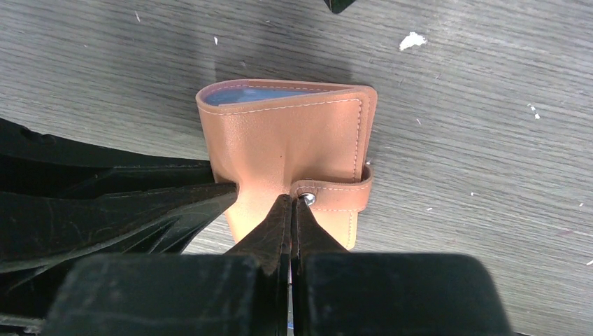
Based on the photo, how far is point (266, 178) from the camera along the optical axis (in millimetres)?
148

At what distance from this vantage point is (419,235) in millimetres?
191

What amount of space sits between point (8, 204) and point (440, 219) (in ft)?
0.62

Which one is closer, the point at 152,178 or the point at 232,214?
the point at 152,178

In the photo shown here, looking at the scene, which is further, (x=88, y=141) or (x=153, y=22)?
(x=88, y=141)

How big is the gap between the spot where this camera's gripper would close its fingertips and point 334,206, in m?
0.02

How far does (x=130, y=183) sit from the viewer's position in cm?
11.8

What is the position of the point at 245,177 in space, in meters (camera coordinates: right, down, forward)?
(-0.026, 0.004, 0.148)

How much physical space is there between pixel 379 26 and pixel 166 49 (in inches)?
3.71

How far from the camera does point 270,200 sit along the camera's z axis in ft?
0.52

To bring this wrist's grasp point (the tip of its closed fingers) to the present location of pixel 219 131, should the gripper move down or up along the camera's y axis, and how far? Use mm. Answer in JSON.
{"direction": "up", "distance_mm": 33}

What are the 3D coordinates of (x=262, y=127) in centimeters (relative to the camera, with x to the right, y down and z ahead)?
(-1.5, -1.8, 13.0)

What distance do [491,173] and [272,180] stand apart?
11.4cm

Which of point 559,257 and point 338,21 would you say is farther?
point 559,257

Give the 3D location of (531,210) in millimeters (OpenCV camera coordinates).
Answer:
(131, 23, 168)

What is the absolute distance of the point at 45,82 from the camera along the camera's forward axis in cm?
15.5

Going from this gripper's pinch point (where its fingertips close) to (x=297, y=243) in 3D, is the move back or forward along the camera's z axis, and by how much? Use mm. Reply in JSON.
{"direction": "back", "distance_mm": 63}

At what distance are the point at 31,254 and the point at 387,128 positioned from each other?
0.14 meters

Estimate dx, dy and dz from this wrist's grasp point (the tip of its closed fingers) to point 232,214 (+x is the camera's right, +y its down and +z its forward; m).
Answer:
(-0.034, 0.008, 0.020)

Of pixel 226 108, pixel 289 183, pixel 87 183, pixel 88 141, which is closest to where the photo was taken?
pixel 87 183

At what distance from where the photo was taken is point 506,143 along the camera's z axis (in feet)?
0.48

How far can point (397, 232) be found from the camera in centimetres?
19.1

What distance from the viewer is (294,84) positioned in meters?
0.13

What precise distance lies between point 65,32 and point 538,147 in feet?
0.75

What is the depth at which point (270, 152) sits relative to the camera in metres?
0.14

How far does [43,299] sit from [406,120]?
5.93 inches

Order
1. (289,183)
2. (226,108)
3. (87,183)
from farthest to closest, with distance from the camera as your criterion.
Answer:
(289,183) → (226,108) → (87,183)
